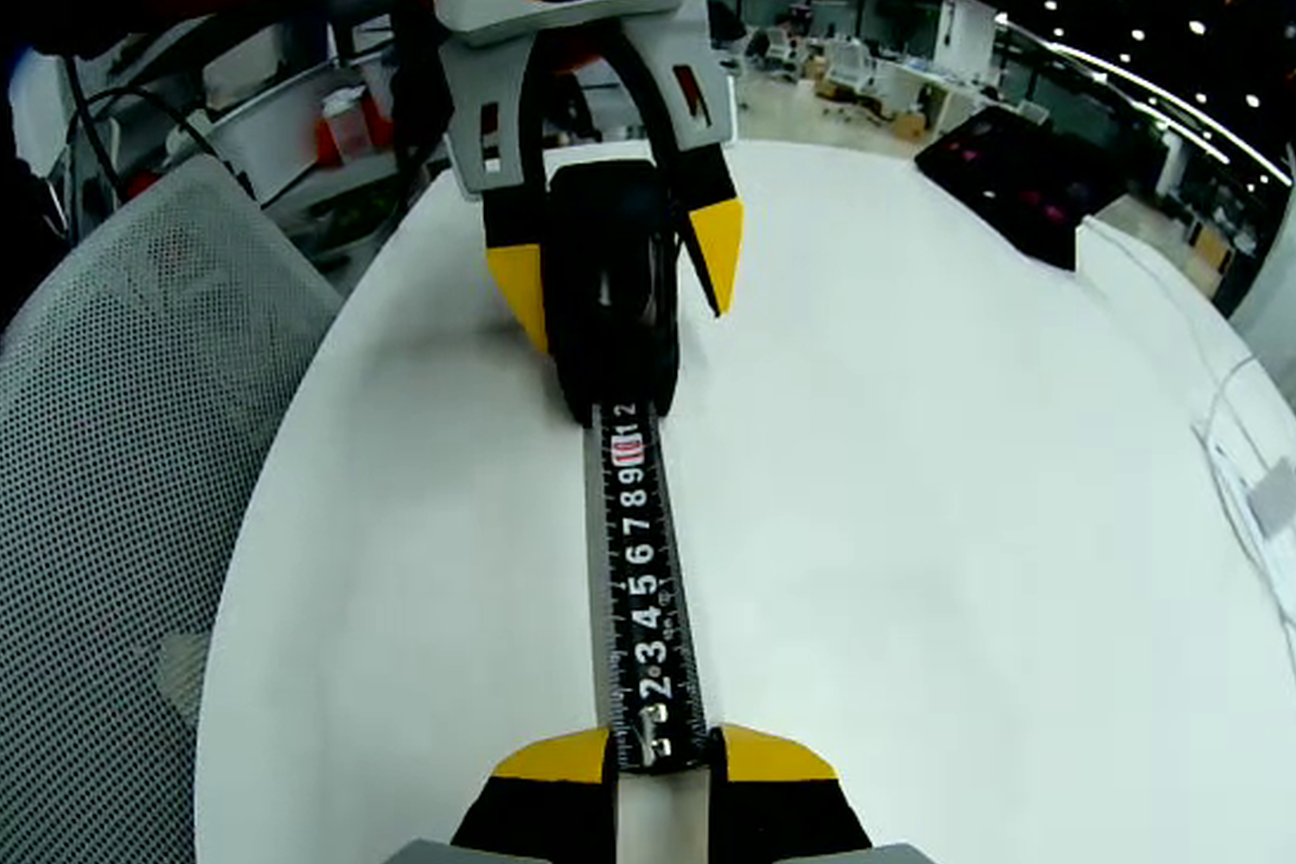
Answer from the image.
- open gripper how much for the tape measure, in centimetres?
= 2.3
